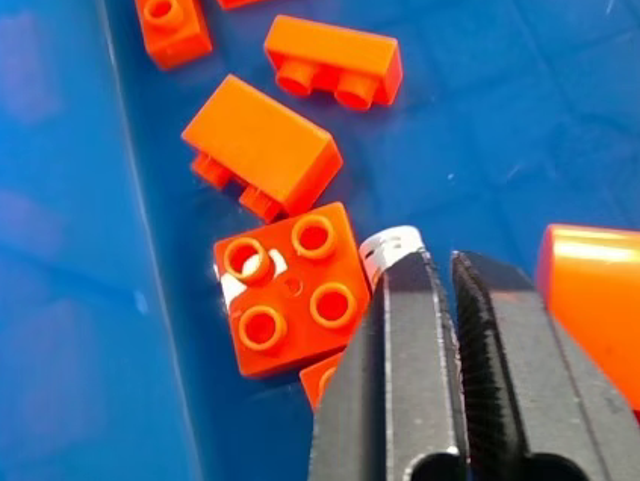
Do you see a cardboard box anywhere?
Nope.
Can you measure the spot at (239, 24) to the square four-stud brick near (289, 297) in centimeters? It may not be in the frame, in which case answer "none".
8.3cm.
